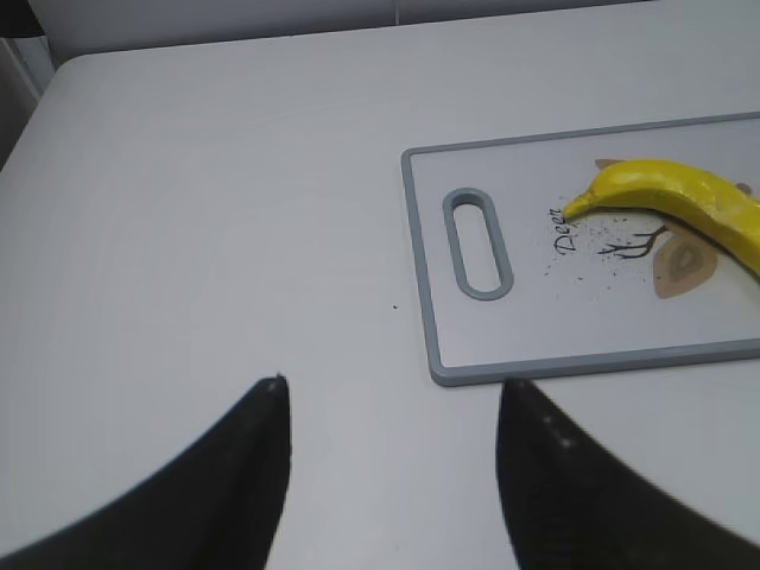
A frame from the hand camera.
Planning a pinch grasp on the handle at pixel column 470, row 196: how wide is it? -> 4.0 cm
